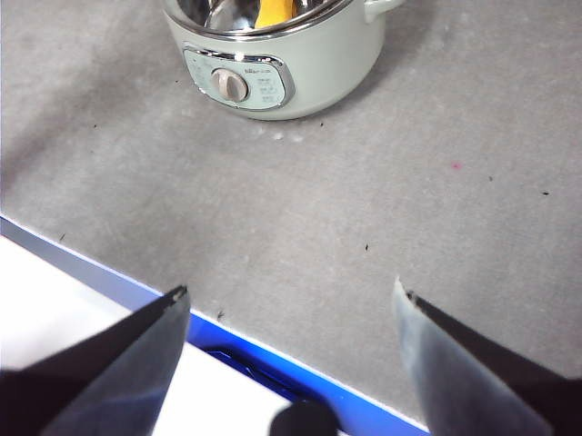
What's the straight-line gap from fingertip to the pot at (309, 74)? Report lengths in inches. A rough figure will do. 13
